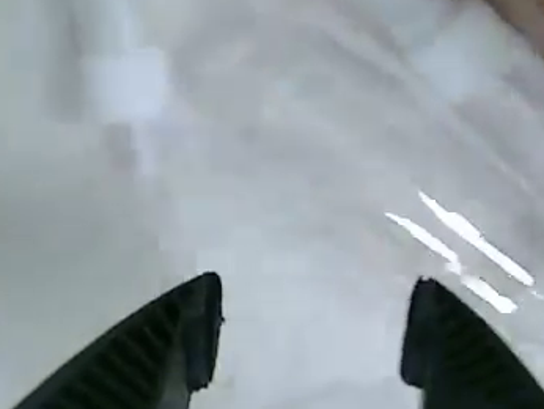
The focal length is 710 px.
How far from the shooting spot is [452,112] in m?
0.191

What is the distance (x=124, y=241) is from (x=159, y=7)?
0.066 meters

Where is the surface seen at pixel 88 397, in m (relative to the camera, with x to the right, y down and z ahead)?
(-0.027, 0.028, 0.103)

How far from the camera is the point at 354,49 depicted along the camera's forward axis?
0.616 ft

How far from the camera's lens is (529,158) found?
194 mm

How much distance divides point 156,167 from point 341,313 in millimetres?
69

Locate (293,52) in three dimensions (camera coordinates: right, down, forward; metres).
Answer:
(0.006, -0.040, 0.189)

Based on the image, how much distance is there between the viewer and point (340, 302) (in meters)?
0.210

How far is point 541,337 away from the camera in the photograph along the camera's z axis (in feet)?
0.688

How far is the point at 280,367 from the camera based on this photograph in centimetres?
21.6

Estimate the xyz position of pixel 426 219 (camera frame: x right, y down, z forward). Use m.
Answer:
(0.044, 0.004, 0.201)

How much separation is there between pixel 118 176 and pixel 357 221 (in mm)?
69

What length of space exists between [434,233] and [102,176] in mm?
96

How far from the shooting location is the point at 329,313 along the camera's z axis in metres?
0.211

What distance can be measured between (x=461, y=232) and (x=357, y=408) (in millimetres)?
64

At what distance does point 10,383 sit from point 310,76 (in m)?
0.132

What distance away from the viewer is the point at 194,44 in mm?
190

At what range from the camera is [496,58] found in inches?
7.25
